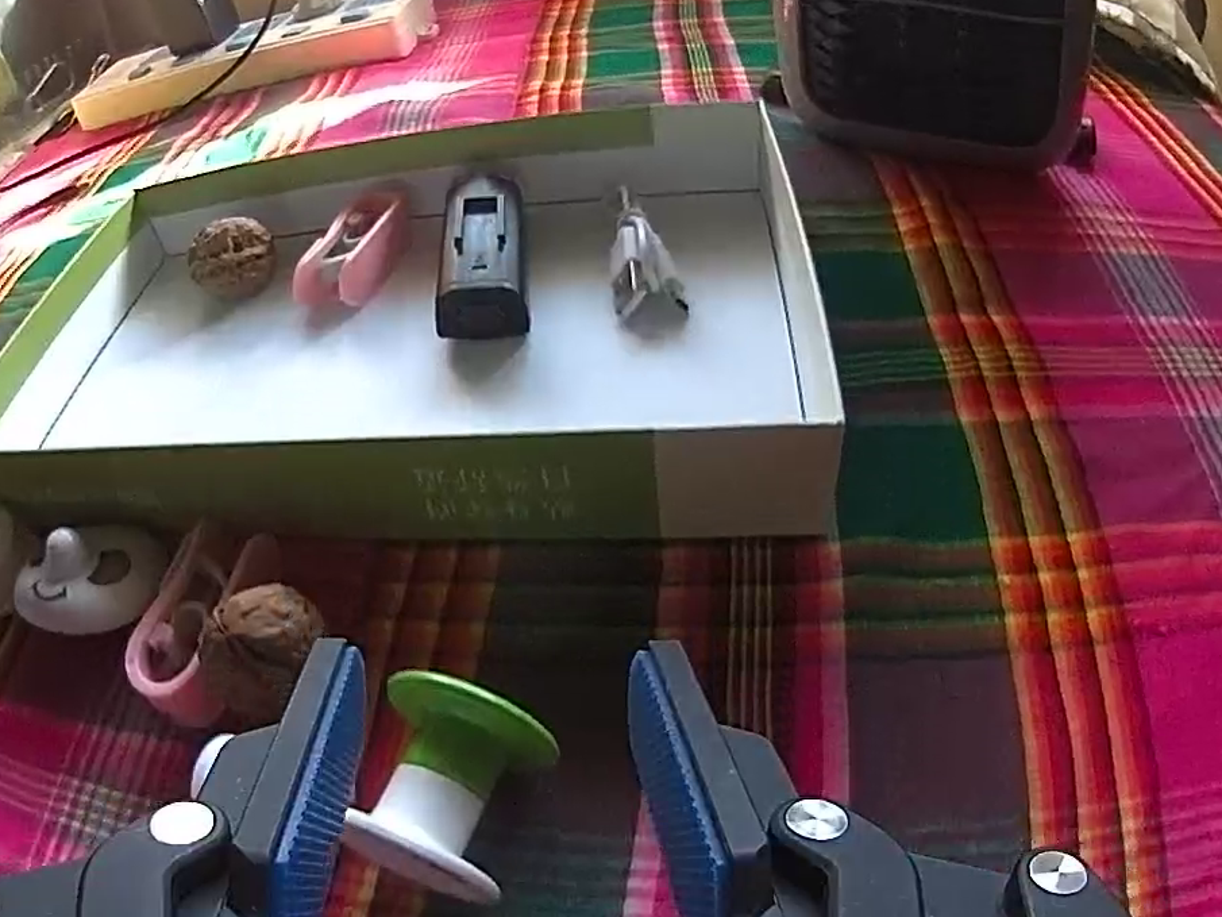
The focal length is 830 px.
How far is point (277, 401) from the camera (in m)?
0.243
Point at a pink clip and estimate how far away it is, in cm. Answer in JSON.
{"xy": [351, 245], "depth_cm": 26.9}
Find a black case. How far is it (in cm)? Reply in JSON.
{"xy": [484, 254], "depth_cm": 23.6}
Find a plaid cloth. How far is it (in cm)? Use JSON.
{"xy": [1172, 494], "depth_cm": 15.3}
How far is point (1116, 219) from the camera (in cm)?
22.4
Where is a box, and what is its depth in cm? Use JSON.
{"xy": [524, 494], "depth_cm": 17.5}
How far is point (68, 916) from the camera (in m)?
0.065
